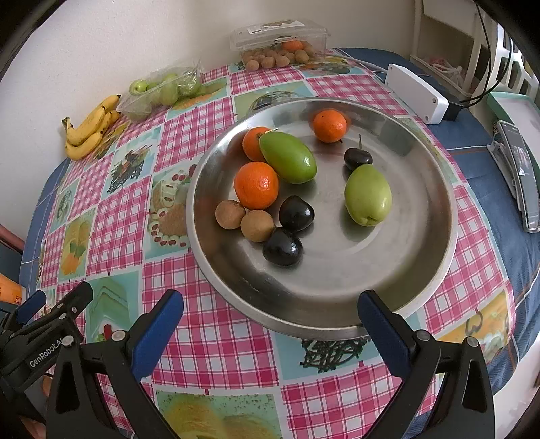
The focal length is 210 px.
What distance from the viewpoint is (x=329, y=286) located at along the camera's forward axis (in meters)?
0.148

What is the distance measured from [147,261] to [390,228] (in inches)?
9.24

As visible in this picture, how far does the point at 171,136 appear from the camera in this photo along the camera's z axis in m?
0.265

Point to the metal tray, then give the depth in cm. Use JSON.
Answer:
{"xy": [435, 280], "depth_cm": 10.3}

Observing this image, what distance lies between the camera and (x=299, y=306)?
0.137 meters

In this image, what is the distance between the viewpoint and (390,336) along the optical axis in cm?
6.7

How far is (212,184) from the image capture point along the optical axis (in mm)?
185

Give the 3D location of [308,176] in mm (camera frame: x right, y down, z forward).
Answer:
(34, -47, 168)

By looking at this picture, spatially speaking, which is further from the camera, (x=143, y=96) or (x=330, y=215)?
(x=143, y=96)

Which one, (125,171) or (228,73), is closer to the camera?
(125,171)

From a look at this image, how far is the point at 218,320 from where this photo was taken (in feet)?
0.500

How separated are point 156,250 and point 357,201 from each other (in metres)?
0.193

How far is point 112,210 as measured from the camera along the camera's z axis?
0.231m

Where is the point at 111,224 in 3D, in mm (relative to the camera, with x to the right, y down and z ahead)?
(-215, -10, 223)

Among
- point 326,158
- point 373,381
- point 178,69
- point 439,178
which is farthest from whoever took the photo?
point 178,69

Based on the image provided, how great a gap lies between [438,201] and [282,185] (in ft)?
0.483

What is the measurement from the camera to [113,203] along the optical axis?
0.237 m

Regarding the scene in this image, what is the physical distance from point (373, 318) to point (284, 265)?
0.262ft

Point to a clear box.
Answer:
(279,41)
